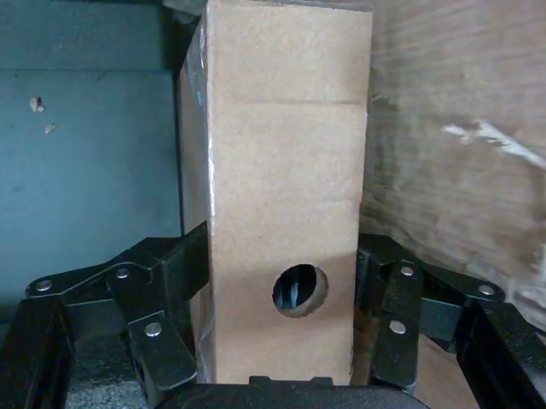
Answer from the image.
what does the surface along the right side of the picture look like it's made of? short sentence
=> It looks like wood, probably plywood.
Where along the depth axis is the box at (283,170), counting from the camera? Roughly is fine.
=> 0.12 m
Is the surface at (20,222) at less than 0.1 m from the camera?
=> No
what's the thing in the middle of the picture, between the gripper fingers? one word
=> Box
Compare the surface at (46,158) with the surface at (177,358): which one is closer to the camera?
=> The surface at (177,358)
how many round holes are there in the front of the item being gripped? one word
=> One
